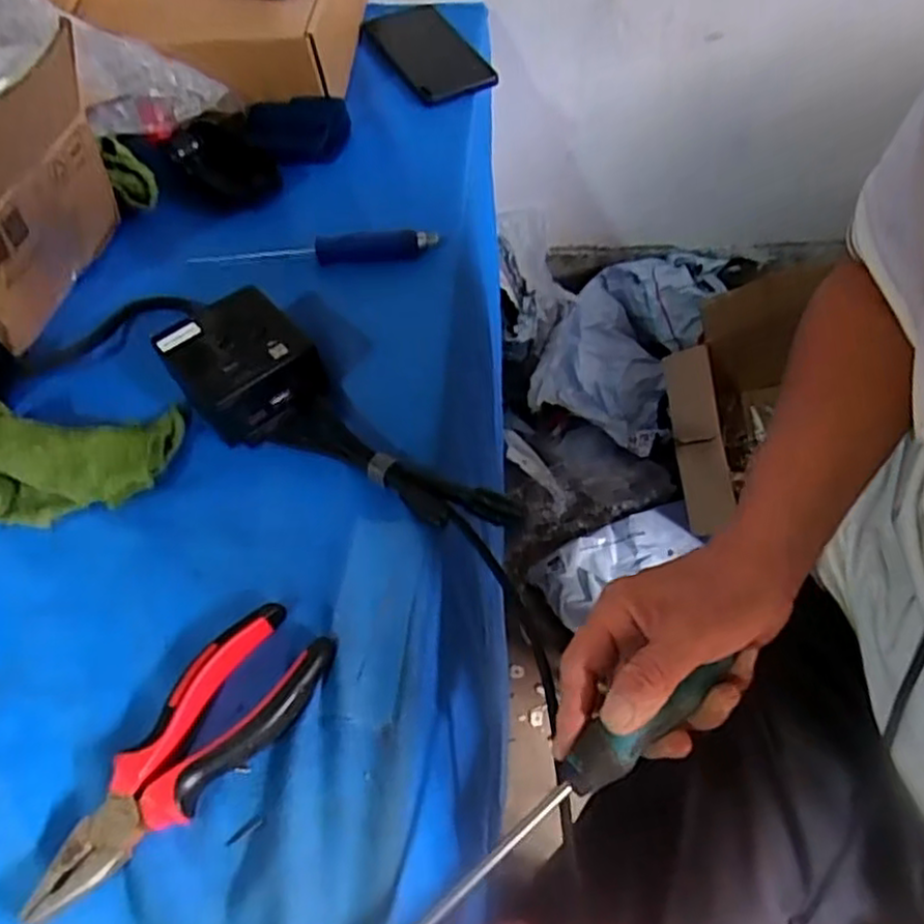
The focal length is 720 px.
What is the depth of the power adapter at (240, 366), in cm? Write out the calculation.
Edge pixels: (202, 305), (287, 420)
Actual size across the line of sight ≈ 9.0 cm
Size in pixels = sqrt((287 - 202)^2 + (420 - 305)^2) = 143 px
Distance from the camera = focal length * actual size / size in pixels = 720 * 9.0 / 143 = 45.3 cm
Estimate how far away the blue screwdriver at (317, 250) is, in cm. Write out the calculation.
Edge pixels: (188, 260), (439, 242)
Actual size across the line of sight ≈ 18.8 cm
Size in pixels = sqrt((439 - 188)^2 + (260 - 242)^2) = 252 px
Distance from the camera = focal length * actual size / size in pixels = 720 * 18.8 / 252 = 53.7 cm
